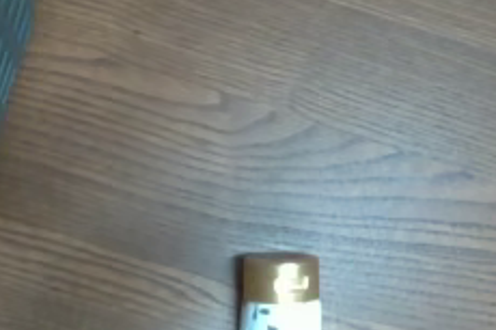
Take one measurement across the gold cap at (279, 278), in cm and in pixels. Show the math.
Real size ≈ 4.6 cm
Endpoints: (244, 278), (318, 278)
Size in pixels = 318 − 244 = 74 px
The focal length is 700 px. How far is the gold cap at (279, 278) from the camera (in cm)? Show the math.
Depth = focal length × real size ÷ size in pixels = 700 × 4.6 ÷ 74 = 43.5 cm
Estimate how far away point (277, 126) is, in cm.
48.4
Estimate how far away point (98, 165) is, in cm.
46.4
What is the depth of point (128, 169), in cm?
46.6
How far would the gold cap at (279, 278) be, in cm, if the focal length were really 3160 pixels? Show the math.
Depth = focal length × real size ÷ size in pixels = 3160 × 4.6 ÷ 74 = 196.4 cm
